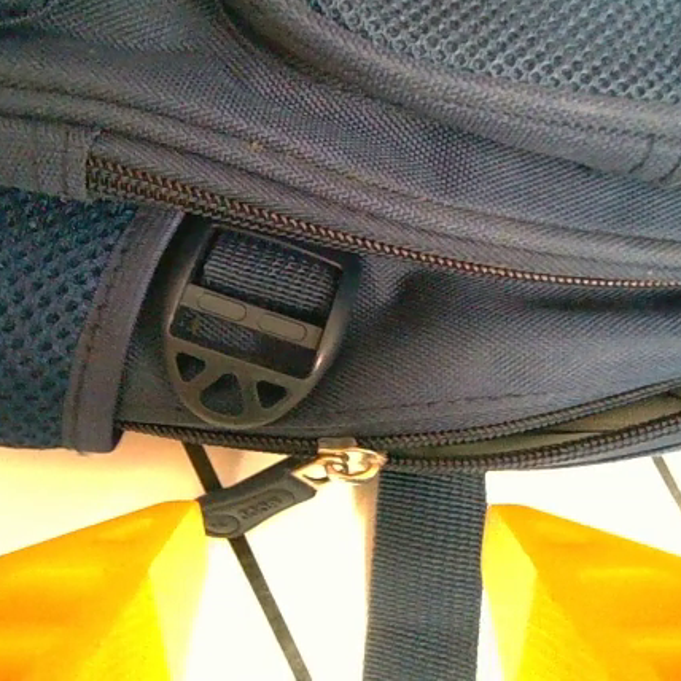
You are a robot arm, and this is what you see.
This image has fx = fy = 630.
[request] Work out where to send the fingers, relative to themselves, to reach the strap at x=425, y=578. Measure in meters. Reply in plain English.
[reply] Roughly 0.019 m to the right, 0.046 m down and 0.030 m forward.
[request] The gripper should point straight at the zipper teeth at x=110, y=179. How far must it move in each in-plane direction? Measure in meters. Reply in plain English.
[reply] 0.037 m to the left and 0.046 m up should do it.
[request] What forward distance along the tool axis separates the fingertips from the zipper teeth at x=110, y=179? Measure in meters. Reply in plain English.
[reply] Approx. 0.029 m.
